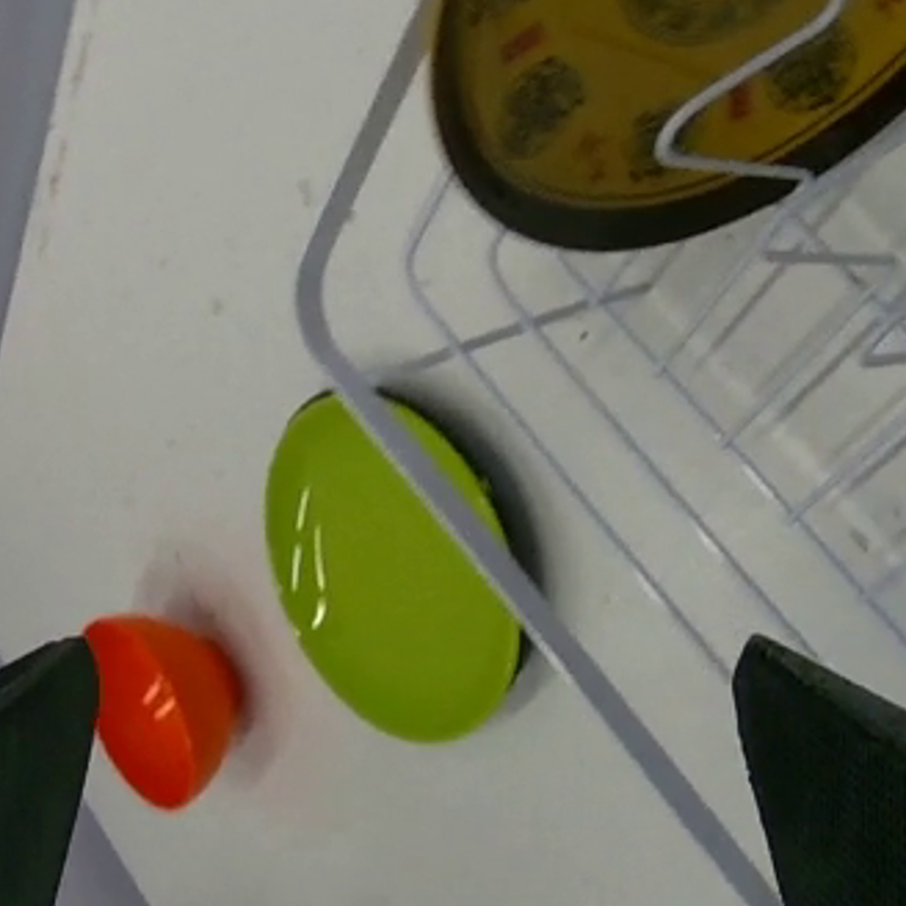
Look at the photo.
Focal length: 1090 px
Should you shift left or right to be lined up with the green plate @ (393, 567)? Left
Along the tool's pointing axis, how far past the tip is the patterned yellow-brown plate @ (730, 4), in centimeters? ~15.7 centimeters
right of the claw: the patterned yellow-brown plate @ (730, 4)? Yep
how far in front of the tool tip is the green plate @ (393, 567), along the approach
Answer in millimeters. ~199 millimeters
